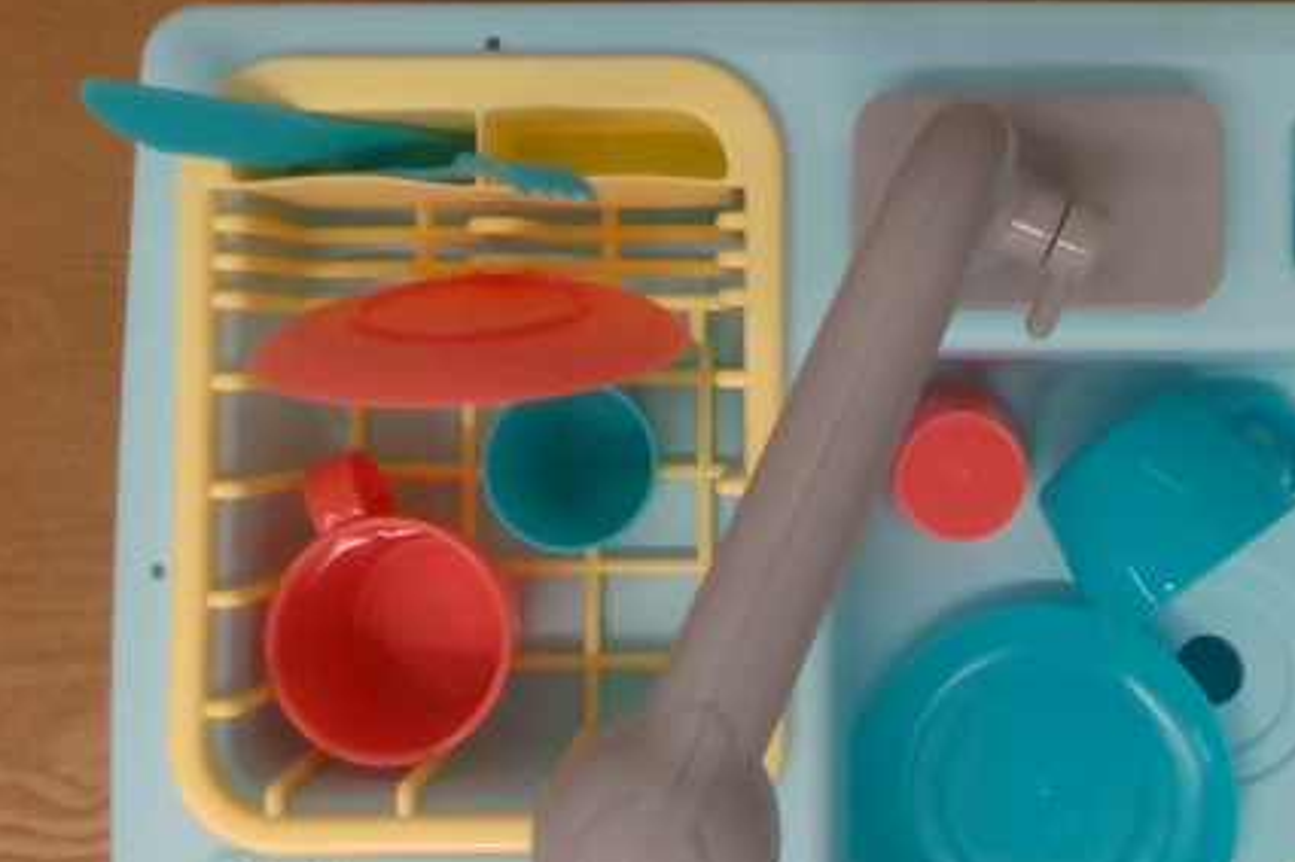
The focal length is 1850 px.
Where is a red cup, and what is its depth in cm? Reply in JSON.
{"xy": [394, 616], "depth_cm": 47.3}
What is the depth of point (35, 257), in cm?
54.5
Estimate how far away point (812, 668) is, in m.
0.43
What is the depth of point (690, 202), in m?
0.45
